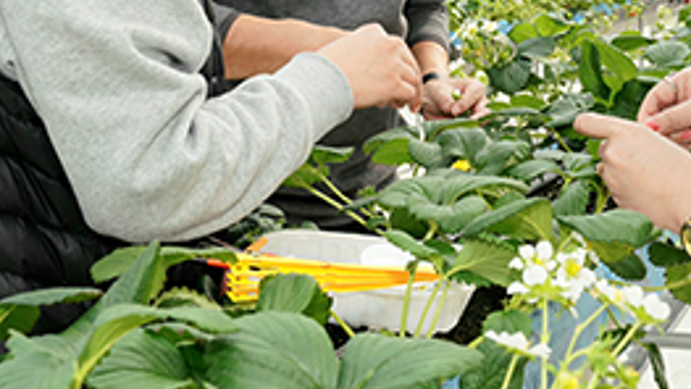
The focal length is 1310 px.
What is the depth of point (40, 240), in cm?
99.9
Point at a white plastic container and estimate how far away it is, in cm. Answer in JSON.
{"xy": [369, 258], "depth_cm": 113.0}
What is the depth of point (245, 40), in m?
1.537
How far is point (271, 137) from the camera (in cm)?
100.2
